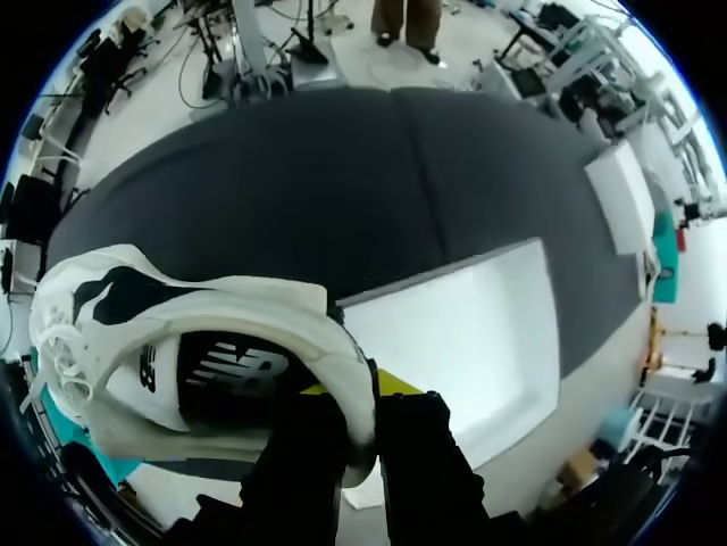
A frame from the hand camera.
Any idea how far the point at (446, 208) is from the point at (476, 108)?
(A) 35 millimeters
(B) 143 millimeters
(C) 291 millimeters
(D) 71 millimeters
(C)

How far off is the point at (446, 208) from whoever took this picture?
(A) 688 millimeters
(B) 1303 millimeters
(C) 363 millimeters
(C)

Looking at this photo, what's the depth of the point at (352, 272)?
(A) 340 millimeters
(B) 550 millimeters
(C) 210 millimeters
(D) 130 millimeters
(A)

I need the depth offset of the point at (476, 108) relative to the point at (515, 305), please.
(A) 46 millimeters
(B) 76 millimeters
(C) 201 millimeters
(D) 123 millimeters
(D)

